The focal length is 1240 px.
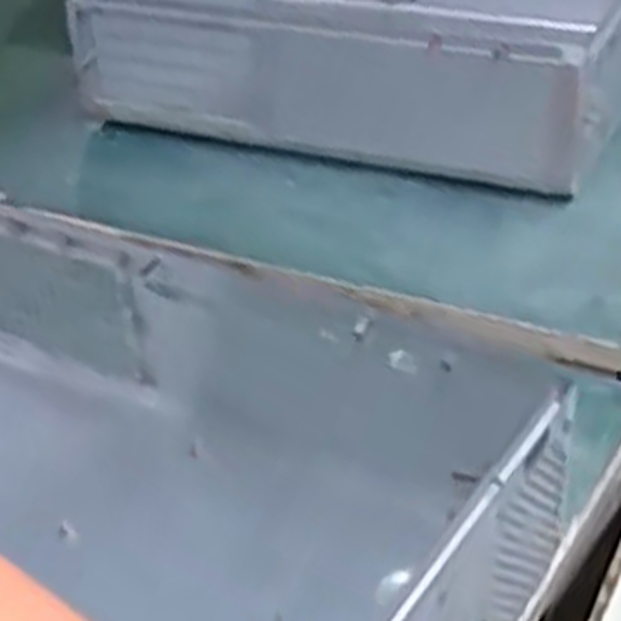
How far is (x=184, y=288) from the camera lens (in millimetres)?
666

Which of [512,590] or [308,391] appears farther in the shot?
[308,391]

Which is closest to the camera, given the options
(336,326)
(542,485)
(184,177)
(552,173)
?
(542,485)

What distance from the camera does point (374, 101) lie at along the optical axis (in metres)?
0.95

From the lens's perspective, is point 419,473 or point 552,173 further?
point 552,173

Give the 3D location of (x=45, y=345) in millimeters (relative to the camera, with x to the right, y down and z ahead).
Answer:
(-158, 21, 742)

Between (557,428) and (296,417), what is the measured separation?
0.594ft

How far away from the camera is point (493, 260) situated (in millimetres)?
861

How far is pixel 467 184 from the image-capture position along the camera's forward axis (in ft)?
3.06

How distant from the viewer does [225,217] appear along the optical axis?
0.97m

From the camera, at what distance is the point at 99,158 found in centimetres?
102.5

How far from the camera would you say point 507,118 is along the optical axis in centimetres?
89.2

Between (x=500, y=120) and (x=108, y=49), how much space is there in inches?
12.75

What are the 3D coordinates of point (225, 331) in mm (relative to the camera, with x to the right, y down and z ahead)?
(-46, 11, 671)

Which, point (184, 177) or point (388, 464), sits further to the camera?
point (184, 177)

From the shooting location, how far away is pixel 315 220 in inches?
35.13

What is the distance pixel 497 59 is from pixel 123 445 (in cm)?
38.3

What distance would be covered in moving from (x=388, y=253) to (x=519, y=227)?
0.327ft

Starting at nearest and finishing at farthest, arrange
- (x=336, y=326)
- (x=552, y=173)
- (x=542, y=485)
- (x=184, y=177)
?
(x=542, y=485), (x=336, y=326), (x=552, y=173), (x=184, y=177)

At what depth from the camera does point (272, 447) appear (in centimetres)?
69.3

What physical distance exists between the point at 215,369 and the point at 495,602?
225 mm

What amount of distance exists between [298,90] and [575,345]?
13.62 inches

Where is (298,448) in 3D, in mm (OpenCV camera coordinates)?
(-7, 77, 685)
